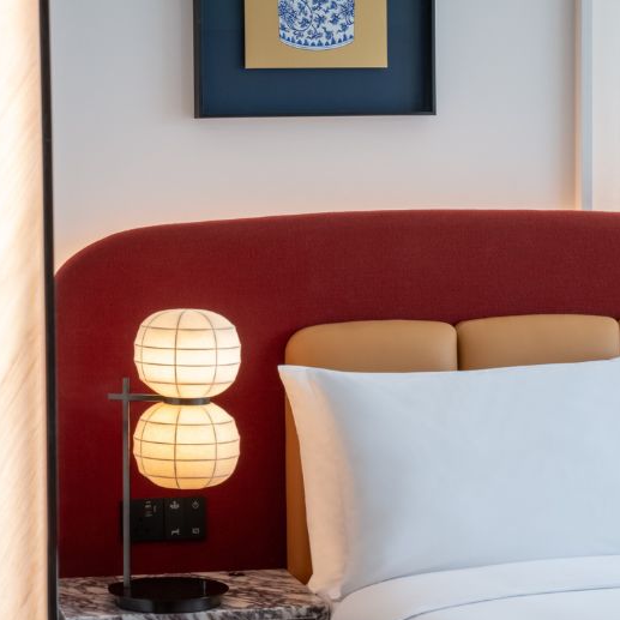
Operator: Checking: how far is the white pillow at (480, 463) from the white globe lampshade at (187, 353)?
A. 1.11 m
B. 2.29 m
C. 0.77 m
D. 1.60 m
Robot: C.
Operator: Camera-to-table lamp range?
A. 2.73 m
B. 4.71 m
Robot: A.
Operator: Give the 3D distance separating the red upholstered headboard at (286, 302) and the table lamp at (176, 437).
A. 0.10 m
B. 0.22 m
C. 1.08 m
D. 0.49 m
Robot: D.
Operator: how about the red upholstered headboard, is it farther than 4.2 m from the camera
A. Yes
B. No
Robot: B.
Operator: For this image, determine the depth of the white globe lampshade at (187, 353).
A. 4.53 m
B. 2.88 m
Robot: B.
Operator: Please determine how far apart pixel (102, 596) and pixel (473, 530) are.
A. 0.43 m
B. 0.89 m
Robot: B.
